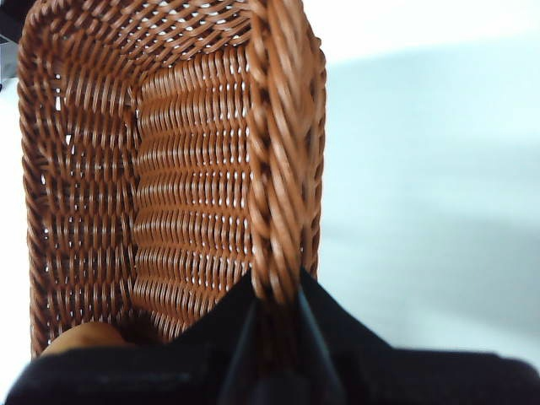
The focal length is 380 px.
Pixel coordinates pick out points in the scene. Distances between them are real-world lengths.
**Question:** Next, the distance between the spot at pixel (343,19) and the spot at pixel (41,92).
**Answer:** approximately 27.4 centimetres

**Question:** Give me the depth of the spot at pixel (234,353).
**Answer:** approximately 8.0 centimetres

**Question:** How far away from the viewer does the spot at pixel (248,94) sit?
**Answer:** approximately 19.4 centimetres

